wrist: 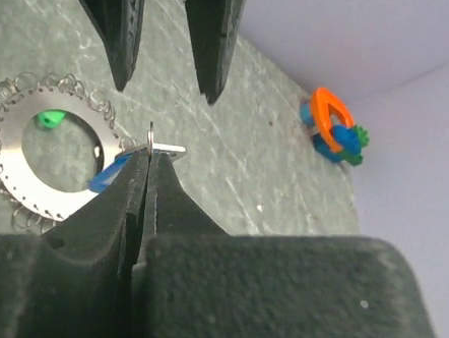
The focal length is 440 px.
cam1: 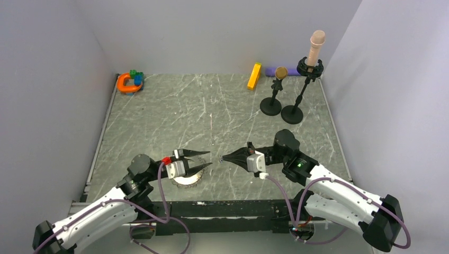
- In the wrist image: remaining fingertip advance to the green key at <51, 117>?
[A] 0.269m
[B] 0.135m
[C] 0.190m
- [C]
